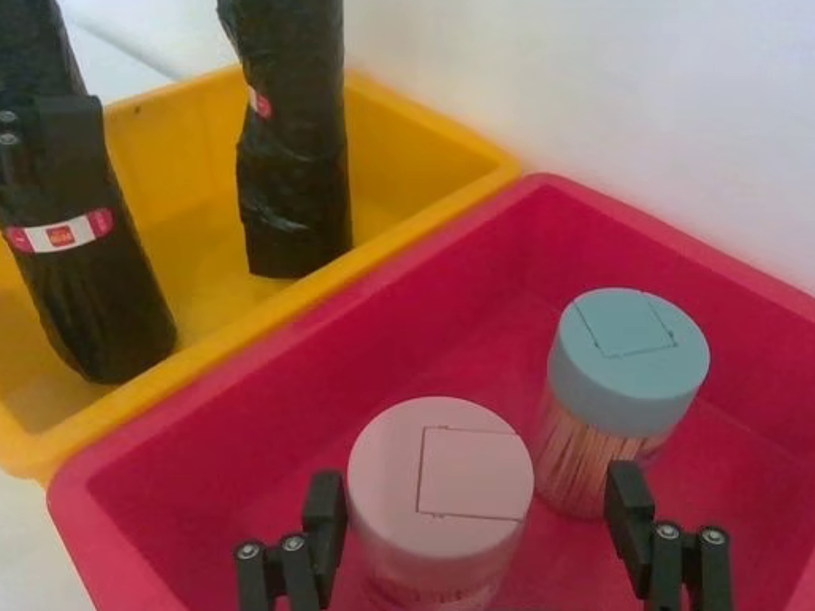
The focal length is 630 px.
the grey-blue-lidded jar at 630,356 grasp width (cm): 4.2
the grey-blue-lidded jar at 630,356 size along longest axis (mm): 85
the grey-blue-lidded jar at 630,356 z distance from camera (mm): 196
